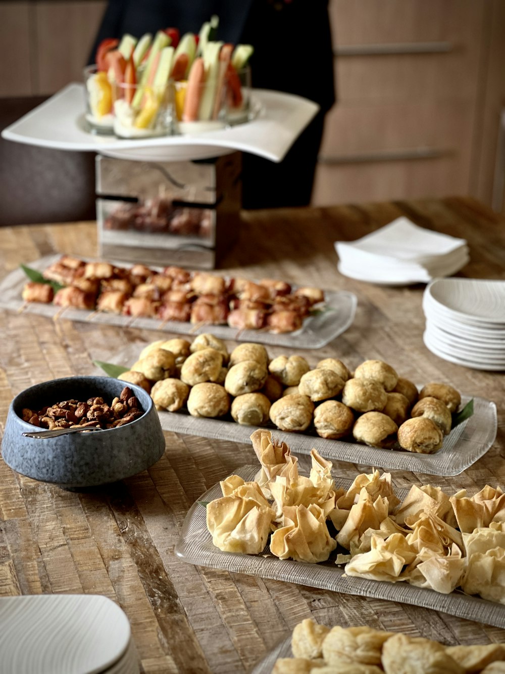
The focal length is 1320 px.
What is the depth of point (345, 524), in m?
1.132
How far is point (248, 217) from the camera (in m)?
2.068
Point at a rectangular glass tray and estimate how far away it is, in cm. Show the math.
Position in the image: (363, 455)
Opposite edges: (161, 425), (488, 447)
Span in pixels = sqrt((488 - 161)^2 + (447 - 425)^2) = 328 px
Real span ≈ 32.3 cm
Depth = focal length * real span / span in pixels = 1320 * 32.3 / 328 = 130.0 cm
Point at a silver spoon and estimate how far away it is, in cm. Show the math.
Position in the image: (60, 431)
Opposite edges: (21, 435), (102, 428)
Span in pixels = sqrt((102 - 21)^2 + (435 - 428)^2) = 81 px
Real span ≈ 7.2 cm
Depth = focal length * real span / span in pixels = 1320 * 7.2 / 81 = 117.3 cm
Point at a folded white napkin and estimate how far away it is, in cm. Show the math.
Position in the image: (402, 255)
Opposite edges: (339, 256), (466, 252)
Span in pixels = sqrt((466 - 339)^2 + (256 - 252)^2) = 127 px
Real span ≈ 17.6 cm
Depth = focal length * real span / span in pixels = 1320 * 17.6 / 127 = 182.9 cm
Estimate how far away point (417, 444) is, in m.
1.283
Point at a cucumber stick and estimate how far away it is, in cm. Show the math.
Position in the image: (210, 79)
Opposite edges: (205, 119), (215, 42)
Span in pixels = sqrt((215 - 205)^2 + (119 - 42)^2) = 78 px
Real span ≈ 10.3 cm
Depth = focal length * real span / span in pixels = 1320 * 10.3 / 78 = 174.3 cm
